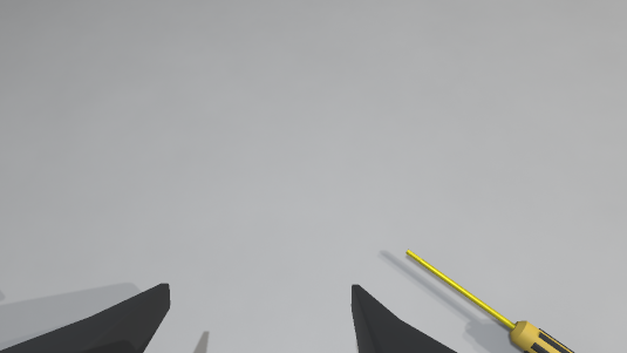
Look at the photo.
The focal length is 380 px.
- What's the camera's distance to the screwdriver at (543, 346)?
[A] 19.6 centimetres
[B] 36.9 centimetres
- A
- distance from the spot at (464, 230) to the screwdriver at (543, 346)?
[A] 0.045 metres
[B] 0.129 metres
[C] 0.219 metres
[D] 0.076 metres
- D
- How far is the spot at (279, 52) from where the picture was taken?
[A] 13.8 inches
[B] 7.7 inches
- A
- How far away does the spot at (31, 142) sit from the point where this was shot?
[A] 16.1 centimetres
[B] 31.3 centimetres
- B
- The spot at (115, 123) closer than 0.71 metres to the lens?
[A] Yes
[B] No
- A
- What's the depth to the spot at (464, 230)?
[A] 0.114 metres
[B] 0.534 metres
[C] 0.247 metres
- C
